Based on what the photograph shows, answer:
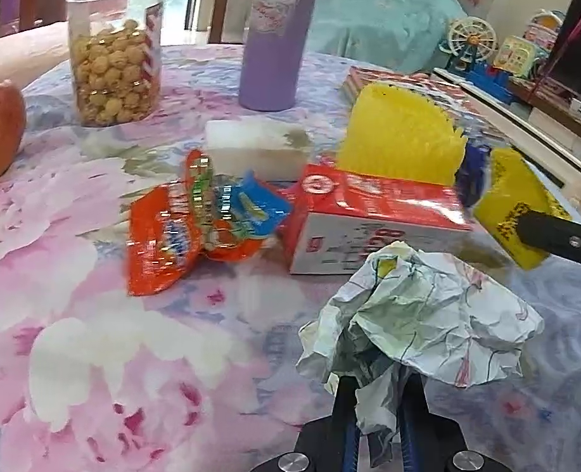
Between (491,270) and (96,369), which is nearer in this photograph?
(96,369)

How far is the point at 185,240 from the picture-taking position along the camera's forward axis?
189mm

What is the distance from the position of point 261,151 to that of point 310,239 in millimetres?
108

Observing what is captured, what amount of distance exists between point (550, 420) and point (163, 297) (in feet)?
0.647

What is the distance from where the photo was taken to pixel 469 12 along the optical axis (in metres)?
1.690

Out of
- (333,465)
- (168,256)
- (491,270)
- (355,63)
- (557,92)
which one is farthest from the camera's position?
(557,92)

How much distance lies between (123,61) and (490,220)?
32.6cm

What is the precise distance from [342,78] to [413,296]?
1.584 feet

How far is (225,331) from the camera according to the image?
0.173 m

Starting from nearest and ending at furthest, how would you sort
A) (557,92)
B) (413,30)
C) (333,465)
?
(333,465)
(557,92)
(413,30)

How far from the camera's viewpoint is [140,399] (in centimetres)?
14.4

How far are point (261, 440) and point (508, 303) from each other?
0.102 meters

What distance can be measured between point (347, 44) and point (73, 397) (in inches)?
68.26

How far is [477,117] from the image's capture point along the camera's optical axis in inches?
16.03

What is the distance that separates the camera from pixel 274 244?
0.703 feet

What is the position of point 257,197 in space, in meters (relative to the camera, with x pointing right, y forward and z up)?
(-0.016, 0.194, 0.019)

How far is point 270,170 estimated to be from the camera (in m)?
0.272

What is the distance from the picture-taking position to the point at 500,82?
141.0 centimetres

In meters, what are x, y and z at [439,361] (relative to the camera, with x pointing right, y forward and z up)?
(0.035, 0.085, -0.030)

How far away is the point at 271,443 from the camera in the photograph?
135 mm

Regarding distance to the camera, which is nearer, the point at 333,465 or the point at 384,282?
the point at 333,465

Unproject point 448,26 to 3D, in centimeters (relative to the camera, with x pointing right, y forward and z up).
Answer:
(68.4, 158.7, 103.5)
